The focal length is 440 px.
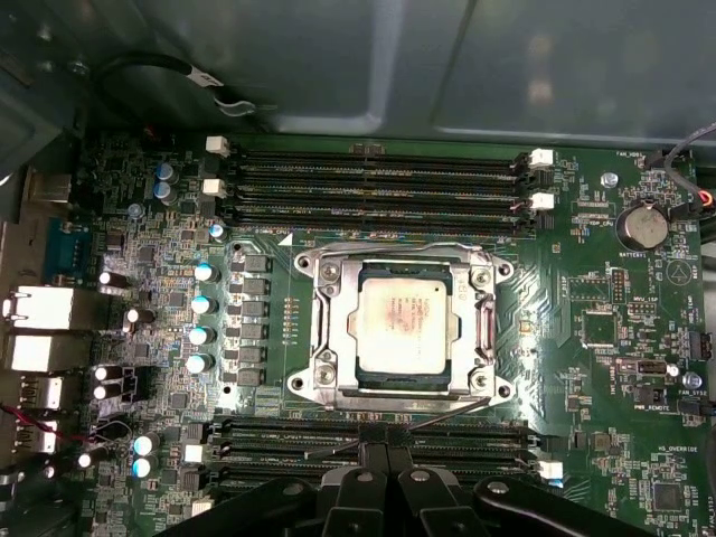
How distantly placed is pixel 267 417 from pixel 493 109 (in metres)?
0.168

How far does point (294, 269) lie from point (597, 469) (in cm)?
16.6

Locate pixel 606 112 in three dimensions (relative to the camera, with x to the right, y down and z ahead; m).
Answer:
(0.107, -0.070, 0.188)

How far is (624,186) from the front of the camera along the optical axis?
0.705 ft

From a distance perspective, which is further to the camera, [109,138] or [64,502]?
[109,138]

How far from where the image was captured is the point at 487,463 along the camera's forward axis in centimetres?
19.4

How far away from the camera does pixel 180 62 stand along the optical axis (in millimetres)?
166

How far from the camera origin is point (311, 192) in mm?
209

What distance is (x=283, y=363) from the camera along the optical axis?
20.3cm

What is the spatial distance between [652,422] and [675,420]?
0.011m

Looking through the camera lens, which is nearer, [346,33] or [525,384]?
[346,33]

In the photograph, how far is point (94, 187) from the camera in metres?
0.211

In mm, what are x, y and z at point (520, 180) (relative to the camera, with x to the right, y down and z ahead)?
(75, -43, 203)

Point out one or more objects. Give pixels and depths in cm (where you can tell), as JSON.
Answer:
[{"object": "thin wire lever", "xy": [448, 414]}, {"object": "silvery cpu cover", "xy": [326, 323], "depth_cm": 20.0}]

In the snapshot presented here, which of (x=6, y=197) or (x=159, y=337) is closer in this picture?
(x=6, y=197)

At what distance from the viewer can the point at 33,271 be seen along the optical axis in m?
0.188

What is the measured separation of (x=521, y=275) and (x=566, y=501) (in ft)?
0.410

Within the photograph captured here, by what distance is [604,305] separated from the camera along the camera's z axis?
0.207m
